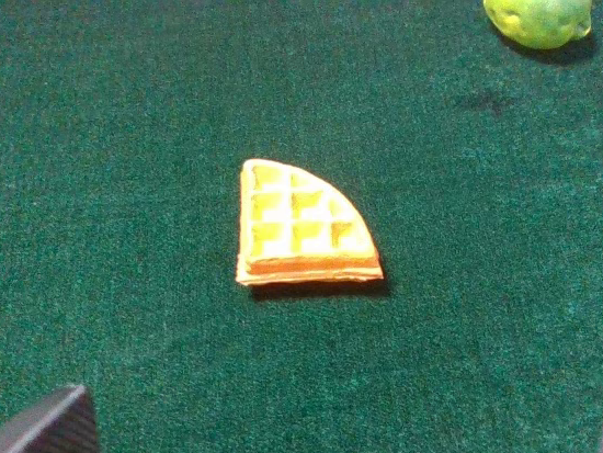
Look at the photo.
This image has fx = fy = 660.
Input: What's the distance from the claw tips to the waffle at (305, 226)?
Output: It measures 27.8 cm.
